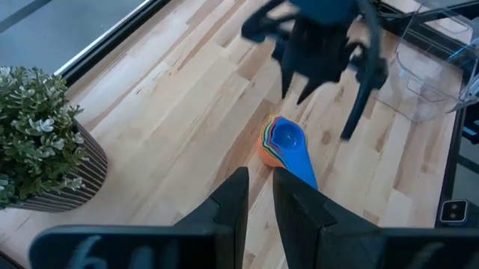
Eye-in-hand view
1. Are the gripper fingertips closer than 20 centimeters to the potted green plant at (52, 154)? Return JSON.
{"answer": false}
